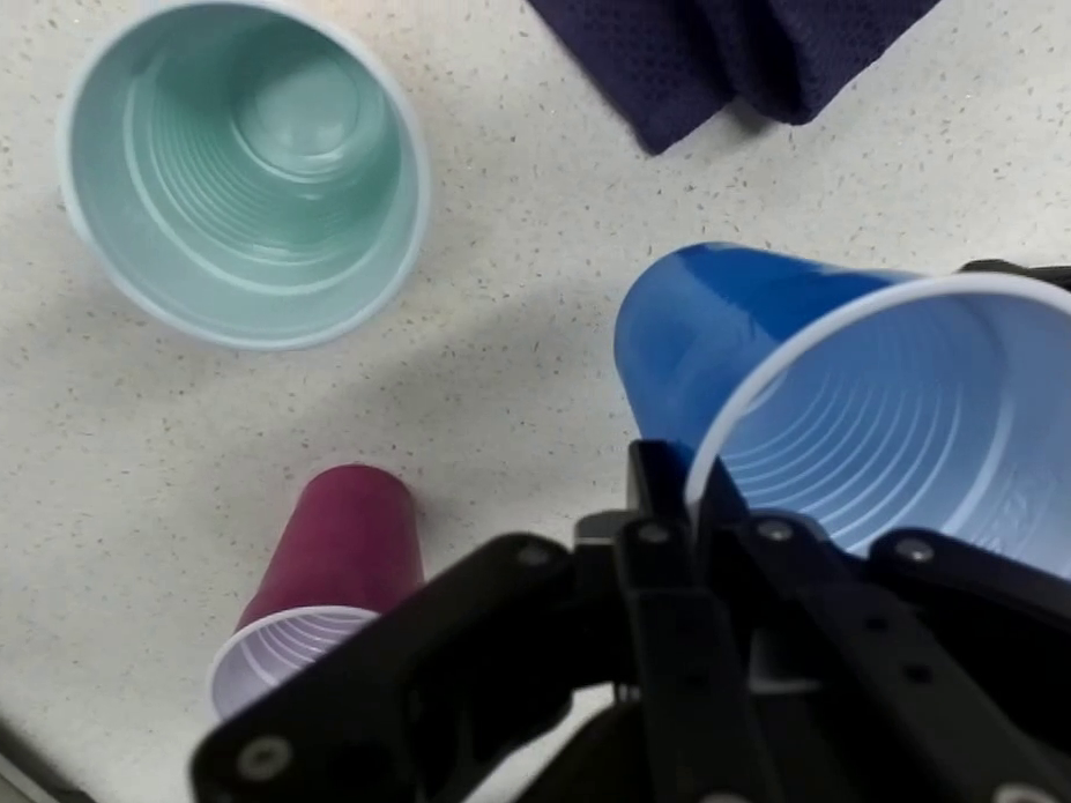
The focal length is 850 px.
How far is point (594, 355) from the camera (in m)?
0.389
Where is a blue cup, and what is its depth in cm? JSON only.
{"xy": [902, 400], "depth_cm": 20.9}
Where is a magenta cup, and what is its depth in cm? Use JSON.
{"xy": [342, 573], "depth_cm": 31.4}
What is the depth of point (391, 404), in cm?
39.2
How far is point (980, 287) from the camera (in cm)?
14.4
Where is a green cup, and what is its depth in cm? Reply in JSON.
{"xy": [245, 148], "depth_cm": 31.3}
